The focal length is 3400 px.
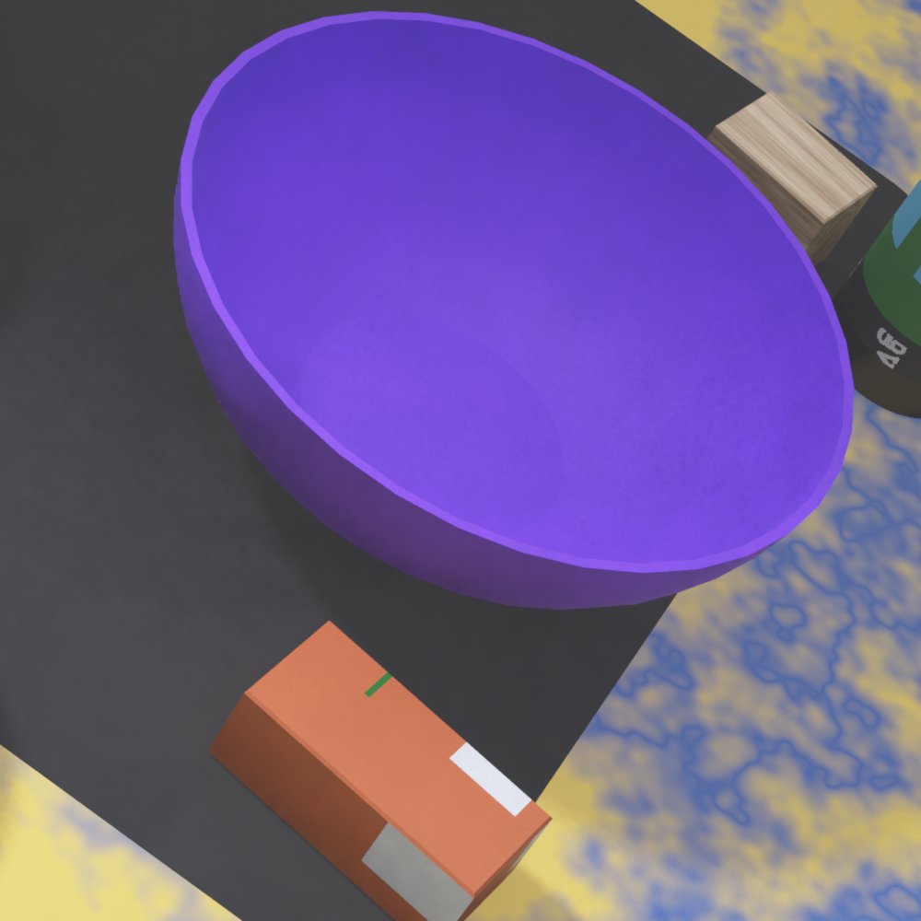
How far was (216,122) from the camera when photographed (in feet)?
3.010

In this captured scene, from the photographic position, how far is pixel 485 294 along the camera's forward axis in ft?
3.251

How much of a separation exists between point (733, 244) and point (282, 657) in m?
0.196

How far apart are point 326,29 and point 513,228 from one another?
0.292ft

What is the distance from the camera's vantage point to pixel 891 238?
1026 millimetres

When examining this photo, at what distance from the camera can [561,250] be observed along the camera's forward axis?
3.263 feet

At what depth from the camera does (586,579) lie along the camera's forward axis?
0.856 meters

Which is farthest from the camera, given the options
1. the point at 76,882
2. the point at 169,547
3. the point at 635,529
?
the point at 635,529

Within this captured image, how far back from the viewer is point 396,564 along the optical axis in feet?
2.867

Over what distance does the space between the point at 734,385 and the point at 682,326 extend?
2.7 centimetres

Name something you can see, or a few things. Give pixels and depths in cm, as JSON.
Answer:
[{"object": "bowl", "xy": [503, 313], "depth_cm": 99.1}]

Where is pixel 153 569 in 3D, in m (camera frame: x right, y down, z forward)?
(-0.080, 0.028, 0.881)

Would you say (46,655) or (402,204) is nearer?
(46,655)

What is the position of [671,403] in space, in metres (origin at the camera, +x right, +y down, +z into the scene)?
(0.061, -0.016, 0.976)

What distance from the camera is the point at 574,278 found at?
0.994 metres

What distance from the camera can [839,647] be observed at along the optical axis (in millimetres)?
970

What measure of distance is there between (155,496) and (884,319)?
25.2 cm
